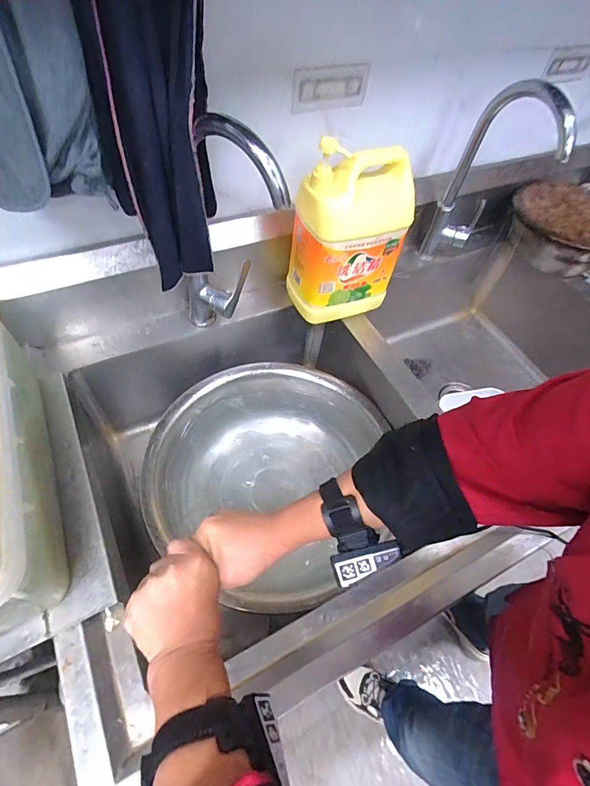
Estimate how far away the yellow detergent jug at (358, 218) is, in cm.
72.7
